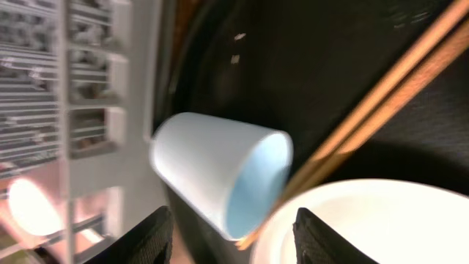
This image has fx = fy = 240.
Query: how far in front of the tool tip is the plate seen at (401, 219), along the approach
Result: 4 cm
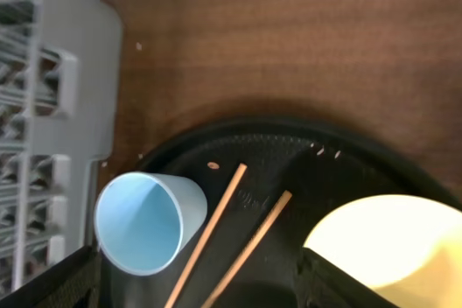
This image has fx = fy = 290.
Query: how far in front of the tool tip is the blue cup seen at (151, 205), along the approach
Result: 16 cm
